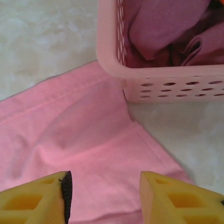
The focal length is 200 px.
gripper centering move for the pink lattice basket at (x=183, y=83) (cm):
right by 5.1 and up by 3.1
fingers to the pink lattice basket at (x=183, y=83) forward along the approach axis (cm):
5.2
